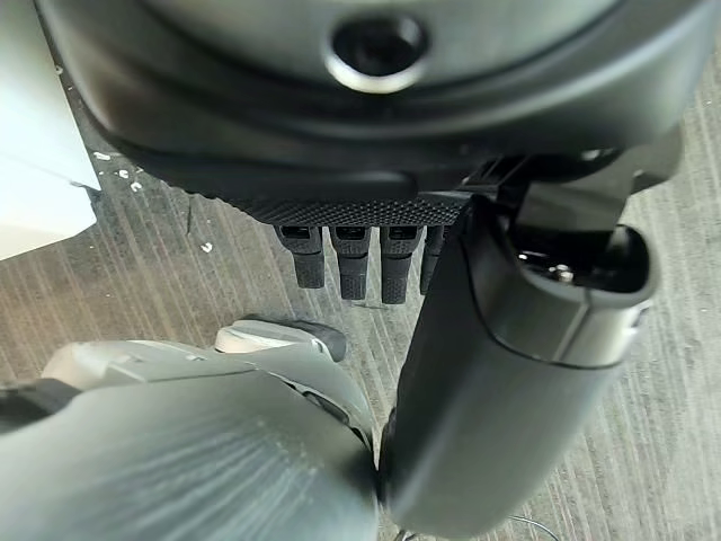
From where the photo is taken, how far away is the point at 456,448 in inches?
3.04

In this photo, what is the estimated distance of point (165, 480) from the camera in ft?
0.254

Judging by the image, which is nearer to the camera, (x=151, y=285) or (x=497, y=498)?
(x=497, y=498)

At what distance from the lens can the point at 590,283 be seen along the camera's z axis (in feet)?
0.204

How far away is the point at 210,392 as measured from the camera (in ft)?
0.340

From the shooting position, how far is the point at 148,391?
93mm

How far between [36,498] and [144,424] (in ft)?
0.111

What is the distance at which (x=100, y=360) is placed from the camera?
0.150m

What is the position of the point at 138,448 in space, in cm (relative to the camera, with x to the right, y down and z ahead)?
(-5.5, 3.8, 7.8)

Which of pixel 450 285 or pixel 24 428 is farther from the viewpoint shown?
pixel 24 428

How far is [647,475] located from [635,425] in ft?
0.414

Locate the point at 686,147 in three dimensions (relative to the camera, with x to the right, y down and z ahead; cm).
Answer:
(57.3, -25.3, 62.7)

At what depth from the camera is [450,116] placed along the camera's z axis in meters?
0.045

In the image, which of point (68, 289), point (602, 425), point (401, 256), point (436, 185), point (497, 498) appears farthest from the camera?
point (602, 425)

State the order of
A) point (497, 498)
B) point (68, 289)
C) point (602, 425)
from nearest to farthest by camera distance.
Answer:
1. point (497, 498)
2. point (68, 289)
3. point (602, 425)

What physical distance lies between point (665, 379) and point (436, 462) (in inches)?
33.36

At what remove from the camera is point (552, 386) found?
63mm

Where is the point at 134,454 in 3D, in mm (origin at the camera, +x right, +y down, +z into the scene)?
(-55, 39, 78)

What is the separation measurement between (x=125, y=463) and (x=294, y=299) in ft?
1.635

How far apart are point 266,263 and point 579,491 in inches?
30.29

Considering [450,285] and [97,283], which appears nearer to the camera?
[450,285]

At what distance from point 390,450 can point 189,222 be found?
0.570 m

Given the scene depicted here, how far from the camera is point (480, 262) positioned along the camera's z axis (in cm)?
6.0
